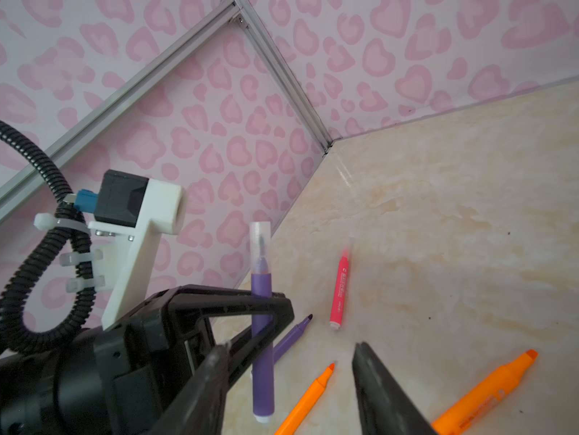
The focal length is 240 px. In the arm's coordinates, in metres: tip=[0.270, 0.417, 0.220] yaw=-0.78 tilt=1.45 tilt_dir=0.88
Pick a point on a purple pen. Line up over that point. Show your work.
Purple pen: at (262, 376)
Going straight down, the gripper lands: below the image
Offset right in the image ≈ -0.064 m
Offset up in the image ≈ 0.029 m
Image right, in the arm's axes = (cos(yaw), sin(yaw)) = (cos(-0.78), sin(-0.78)) = (0.711, -0.703)
Image up, in the arm's axes = (-sin(yaw), cos(yaw)) = (0.703, 0.711)
Move = offset right × image right + offset up × image up = -0.064 × (0.711, -0.703) + 0.029 × (0.703, 0.711) = (-0.025, 0.066) m
New position = tip + move = (0.270, 0.417) + (-0.025, 0.066) = (0.245, 0.483) m
Length of the move = √((-0.025)² + 0.066²) = 0.071 m
Lined up before the move (within 0.02 m)? 0.071 ≥ 0.02, so no
